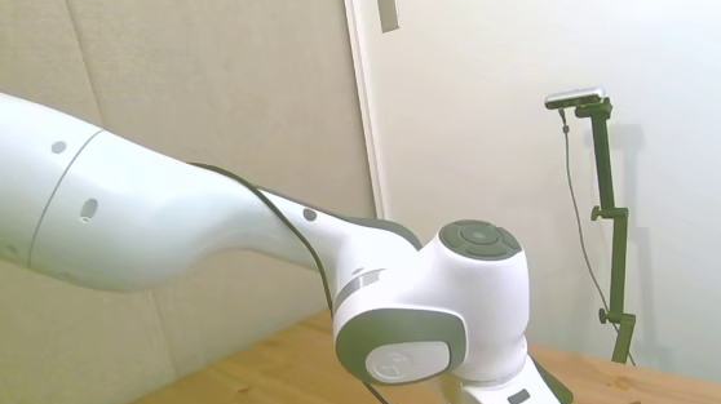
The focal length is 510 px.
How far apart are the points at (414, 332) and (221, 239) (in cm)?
17.8
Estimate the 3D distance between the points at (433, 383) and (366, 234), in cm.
21.3
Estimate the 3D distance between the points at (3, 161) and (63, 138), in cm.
3.5
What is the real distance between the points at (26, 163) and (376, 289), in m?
0.250
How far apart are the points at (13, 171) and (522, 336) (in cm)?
39.6
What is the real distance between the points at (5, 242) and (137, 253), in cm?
7.5
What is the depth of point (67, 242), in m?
0.317
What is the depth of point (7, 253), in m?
0.326
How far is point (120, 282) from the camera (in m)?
0.346
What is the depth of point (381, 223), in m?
0.521
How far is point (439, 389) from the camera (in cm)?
58.7
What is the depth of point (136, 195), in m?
0.330
